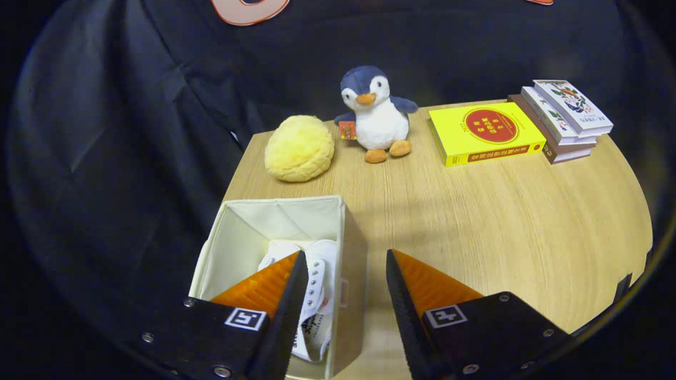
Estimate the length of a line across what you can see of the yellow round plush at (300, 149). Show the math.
Physical size ≈ 15.2 cm
Edge pixels: (264, 149), (334, 149)
Size in the image = 334 - 264 = 70 px
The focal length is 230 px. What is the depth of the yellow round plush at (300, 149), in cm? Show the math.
Depth = focal length × physical size / size in the image = 230 × 15.2 / 70 = 49.9 cm
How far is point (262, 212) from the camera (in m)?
0.323
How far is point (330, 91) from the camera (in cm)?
75.5
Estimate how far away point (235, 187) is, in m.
0.611
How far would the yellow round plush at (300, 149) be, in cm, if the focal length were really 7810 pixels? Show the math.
Depth = focal length × physical size / size in the image = 7810 × 15.2 / 70 = 1695.9 cm
